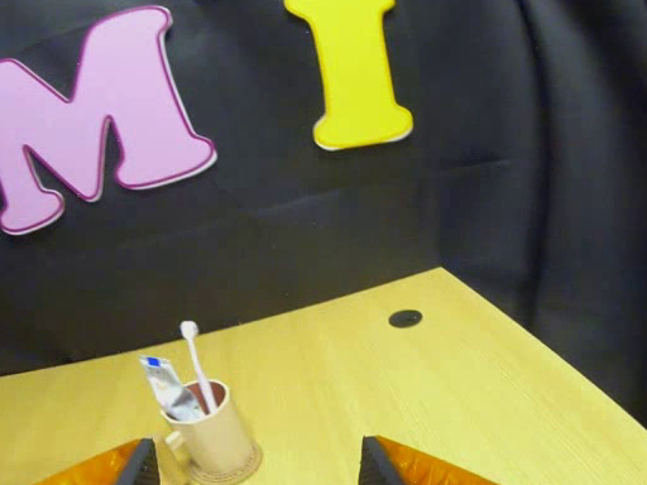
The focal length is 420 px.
Which lies at a shorter distance from the camera: the point at x=0, y=339 or the point at x=51, y=27?
point at x=51, y=27
Which sits closer to the camera, the point at x=447, y=3 or the point at x=20, y=460, in this frame?
point at x=20, y=460
the point at x=212, y=306 or the point at x=236, y=1 nearer to camera
point at x=236, y=1
